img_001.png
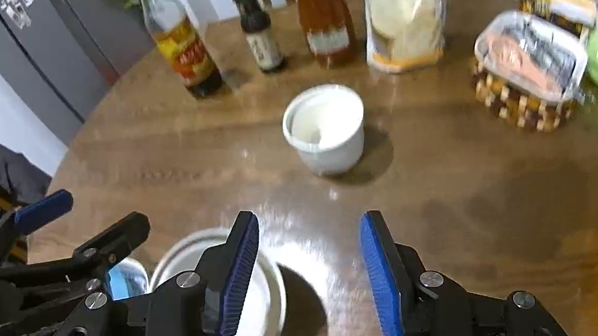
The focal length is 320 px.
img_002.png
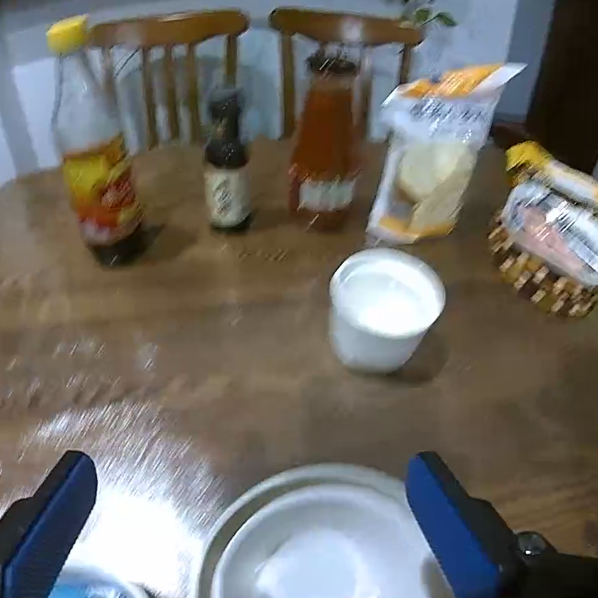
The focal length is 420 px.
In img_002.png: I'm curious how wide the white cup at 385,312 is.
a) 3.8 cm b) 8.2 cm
b
